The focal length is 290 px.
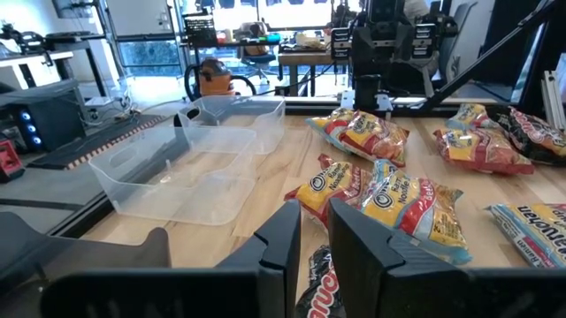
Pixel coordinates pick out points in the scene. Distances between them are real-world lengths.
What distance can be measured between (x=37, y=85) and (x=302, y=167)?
11.569 feet

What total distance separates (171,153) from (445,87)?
64.5 centimetres

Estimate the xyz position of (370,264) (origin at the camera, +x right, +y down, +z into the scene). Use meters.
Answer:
(0.019, 0.023, 0.065)

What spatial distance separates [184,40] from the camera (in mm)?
3306

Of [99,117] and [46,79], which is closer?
[46,79]

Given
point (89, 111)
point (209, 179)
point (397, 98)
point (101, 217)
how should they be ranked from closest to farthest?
point (209, 179), point (101, 217), point (397, 98), point (89, 111)

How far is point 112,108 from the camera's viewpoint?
344.2 centimetres

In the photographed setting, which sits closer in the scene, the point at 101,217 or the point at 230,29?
the point at 101,217

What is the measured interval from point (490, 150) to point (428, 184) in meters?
0.197

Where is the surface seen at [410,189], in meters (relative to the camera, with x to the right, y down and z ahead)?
(0.142, 0.031, 0.323)

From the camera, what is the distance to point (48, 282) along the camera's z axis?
0.283 meters

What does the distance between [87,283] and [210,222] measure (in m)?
0.345

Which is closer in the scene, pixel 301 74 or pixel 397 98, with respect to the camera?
pixel 397 98

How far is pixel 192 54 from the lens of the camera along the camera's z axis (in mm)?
3926

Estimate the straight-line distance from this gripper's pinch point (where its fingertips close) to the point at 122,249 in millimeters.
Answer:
220

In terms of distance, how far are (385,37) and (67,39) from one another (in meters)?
3.525

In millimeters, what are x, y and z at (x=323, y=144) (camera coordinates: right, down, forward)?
(77, -36, 579)

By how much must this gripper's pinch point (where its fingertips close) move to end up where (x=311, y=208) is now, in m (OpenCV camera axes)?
(0.021, 0.036, 0.226)

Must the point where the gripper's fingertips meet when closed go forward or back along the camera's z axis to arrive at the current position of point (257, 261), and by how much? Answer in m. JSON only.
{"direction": "back", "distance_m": 0.048}

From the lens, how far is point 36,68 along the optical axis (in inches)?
110.63

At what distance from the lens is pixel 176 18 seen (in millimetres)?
3654

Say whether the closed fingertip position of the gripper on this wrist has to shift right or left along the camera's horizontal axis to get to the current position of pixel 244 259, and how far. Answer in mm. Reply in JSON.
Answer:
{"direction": "left", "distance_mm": 19}

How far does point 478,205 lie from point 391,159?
0.459 feet

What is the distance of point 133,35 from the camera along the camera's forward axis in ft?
12.978

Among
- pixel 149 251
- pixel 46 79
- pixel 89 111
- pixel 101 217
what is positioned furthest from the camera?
pixel 89 111

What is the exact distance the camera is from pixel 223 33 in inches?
126.42

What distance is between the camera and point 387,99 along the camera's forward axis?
28.93 inches
